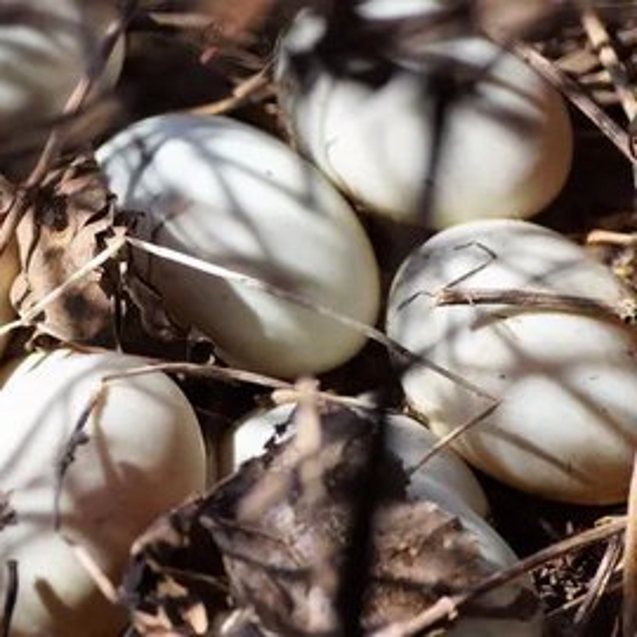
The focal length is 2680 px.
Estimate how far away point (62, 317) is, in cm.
47.7
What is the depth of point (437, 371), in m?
0.467
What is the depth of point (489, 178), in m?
0.487
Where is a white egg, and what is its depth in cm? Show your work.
Pixel: (248, 237)
Endpoints: (133, 126), (355, 352)
Span in pixels = √((355 - 133)² + (352 - 126)²) = 317 px
True span ≈ 5.7 cm
Distance from the camera = focal length · true span / span in pixels = 2680 · 5.7 / 317 = 48.2 cm
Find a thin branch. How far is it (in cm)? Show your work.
Pixel: (312, 307)
Endpoints: (128, 237), (496, 402)
Span in pixels = √((496 - 128)² + (402 - 237)²) = 403 px
True span ≈ 7.0 cm
Distance from the camera = focal length · true span / span in pixels = 2680 · 7.0 / 403 = 46.6 cm
